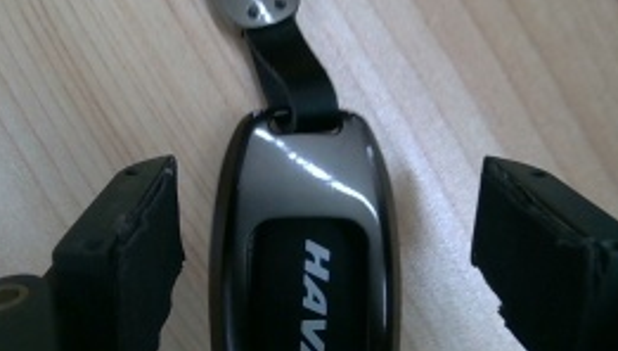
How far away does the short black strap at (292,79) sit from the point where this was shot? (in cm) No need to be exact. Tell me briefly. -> From the lens, the short black strap at (292,79) is about 11 centimeters away.
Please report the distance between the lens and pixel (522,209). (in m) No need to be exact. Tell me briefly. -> Looking through the camera, pixel (522,209) is about 0.08 meters away.
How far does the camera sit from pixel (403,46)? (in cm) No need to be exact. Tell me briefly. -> Along the camera's viewing axis, pixel (403,46) is 13 centimeters out.
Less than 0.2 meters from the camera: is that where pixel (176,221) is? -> yes
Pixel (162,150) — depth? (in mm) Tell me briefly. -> Pixel (162,150) has a depth from the camera of 124 millimeters.
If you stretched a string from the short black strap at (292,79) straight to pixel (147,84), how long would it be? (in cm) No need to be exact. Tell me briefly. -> The real-world distance between the short black strap at (292,79) and pixel (147,84) is approximately 4 centimeters.
